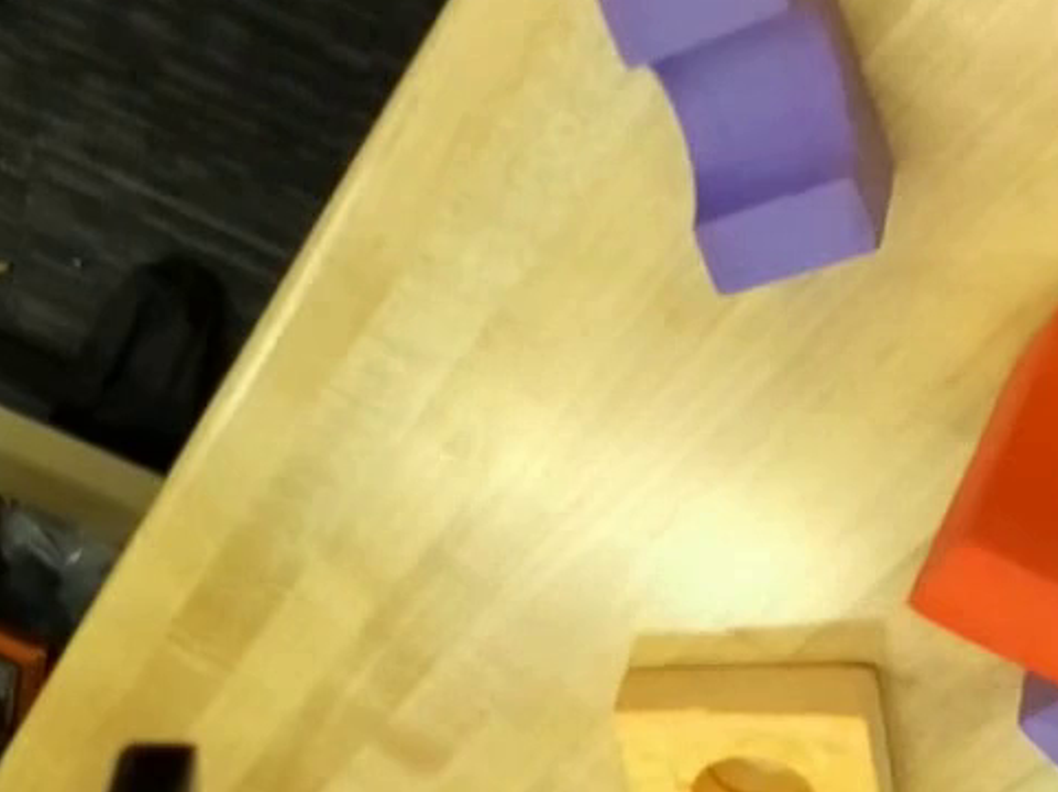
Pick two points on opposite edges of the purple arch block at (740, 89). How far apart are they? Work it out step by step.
True size ~ 3.9 cm
Edges: (674, 112), (850, 51)
Size in the image = sqrt((850 - 674)**2 + (112 - 51)**2) = 186 px
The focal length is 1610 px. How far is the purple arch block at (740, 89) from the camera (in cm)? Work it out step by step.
Depth = focal length * true size / size in the image = 1610 * 3.9 / 186 = 33.8 cm
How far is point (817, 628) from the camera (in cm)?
47.6
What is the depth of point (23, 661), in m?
1.402
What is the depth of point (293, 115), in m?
1.504
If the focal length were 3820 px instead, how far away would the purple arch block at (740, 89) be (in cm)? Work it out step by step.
Depth = focal length * true size / size in the image = 3820 * 3.9 / 186 = 80.1 cm
